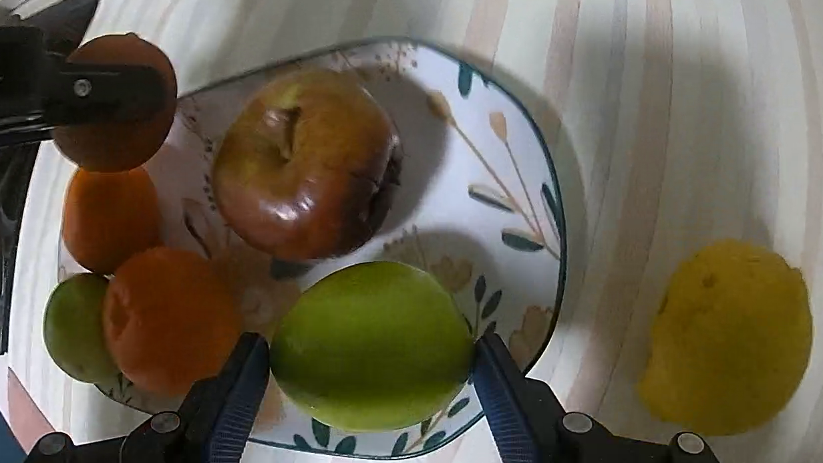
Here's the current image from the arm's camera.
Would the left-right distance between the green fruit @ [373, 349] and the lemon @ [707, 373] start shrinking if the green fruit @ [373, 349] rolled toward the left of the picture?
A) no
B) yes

A

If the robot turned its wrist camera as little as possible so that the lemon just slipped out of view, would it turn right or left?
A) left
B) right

A

